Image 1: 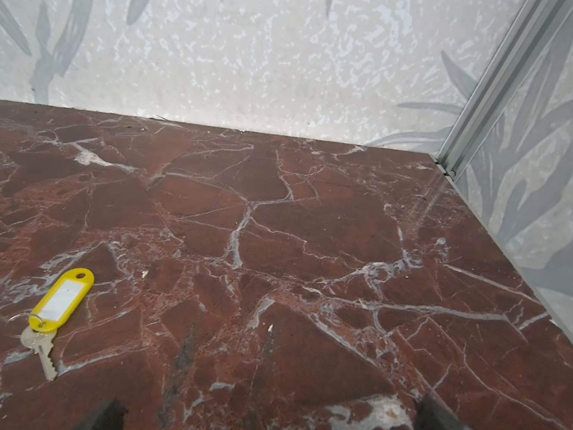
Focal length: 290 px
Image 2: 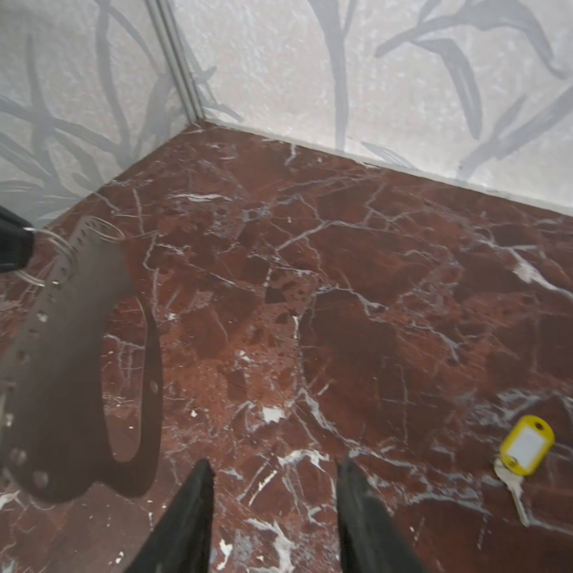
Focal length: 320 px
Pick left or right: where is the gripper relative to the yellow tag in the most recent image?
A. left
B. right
A. left
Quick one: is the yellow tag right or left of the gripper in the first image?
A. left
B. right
A. left
